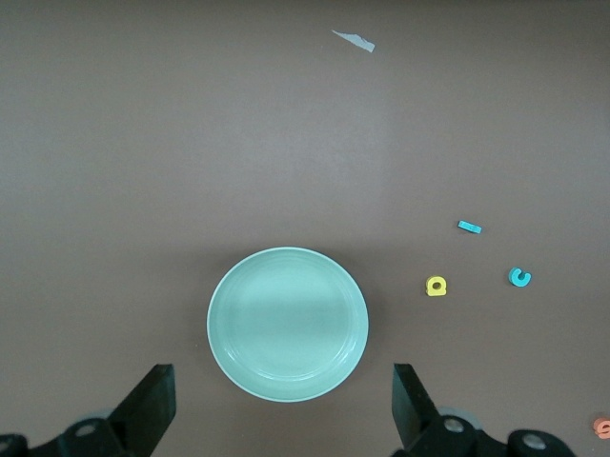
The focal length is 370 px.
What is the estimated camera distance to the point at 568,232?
0.473 meters

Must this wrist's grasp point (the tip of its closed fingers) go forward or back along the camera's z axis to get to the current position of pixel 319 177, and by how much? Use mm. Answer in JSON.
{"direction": "forward", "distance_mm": 296}

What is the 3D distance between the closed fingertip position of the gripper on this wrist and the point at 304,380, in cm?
33.6

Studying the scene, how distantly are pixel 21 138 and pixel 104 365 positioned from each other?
0.303 meters

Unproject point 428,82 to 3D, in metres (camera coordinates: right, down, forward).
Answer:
(0.148, -0.184, 0.450)

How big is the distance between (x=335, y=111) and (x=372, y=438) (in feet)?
1.425

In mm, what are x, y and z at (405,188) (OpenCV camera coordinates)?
(123, -55, 464)

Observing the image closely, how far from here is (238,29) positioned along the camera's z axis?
43.9 centimetres

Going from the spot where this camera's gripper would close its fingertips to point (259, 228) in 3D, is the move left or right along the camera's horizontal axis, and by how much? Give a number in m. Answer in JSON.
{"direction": "left", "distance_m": 0.050}

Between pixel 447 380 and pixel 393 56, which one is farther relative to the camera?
pixel 447 380

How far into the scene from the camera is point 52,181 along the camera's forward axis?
1.489ft

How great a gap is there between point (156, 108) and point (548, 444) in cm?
47.7

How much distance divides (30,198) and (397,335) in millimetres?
497

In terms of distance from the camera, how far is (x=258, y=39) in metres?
0.441

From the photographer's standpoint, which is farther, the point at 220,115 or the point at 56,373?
the point at 56,373

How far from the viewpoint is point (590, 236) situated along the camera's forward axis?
1.556 feet

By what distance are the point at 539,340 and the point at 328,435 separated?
1.020 ft

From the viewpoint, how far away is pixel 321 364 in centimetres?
47.6

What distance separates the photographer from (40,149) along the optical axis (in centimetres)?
45.0

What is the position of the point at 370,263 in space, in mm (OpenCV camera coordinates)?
(80, 39, 473)

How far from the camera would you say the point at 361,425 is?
497 millimetres

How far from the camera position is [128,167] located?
454 mm

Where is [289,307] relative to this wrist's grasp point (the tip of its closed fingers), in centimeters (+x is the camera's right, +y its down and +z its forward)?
(-1.3, 3.4, 30.6)

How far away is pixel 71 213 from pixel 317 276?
31.9 centimetres
